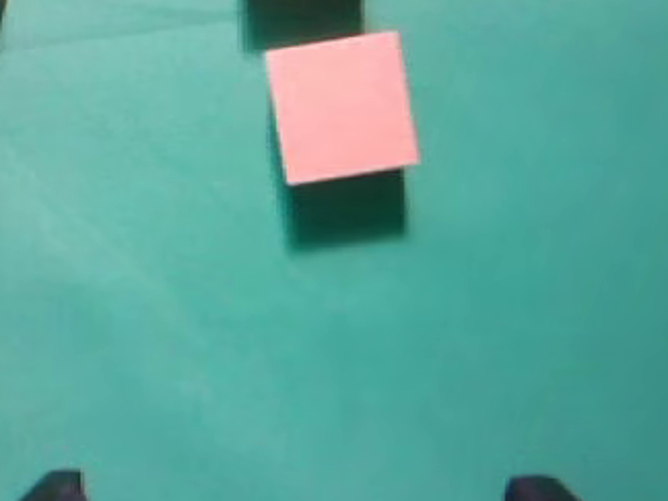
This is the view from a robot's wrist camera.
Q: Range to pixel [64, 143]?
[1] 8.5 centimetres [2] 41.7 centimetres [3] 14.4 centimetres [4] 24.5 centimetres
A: [4]
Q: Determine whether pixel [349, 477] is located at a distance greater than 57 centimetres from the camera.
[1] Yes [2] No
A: [2]
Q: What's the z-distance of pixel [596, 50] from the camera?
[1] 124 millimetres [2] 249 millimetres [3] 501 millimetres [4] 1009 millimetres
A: [2]
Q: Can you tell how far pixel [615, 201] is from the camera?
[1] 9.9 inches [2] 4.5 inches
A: [1]
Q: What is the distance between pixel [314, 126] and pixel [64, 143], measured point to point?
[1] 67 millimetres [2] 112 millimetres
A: [1]
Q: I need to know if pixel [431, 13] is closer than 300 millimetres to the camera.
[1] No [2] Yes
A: [2]
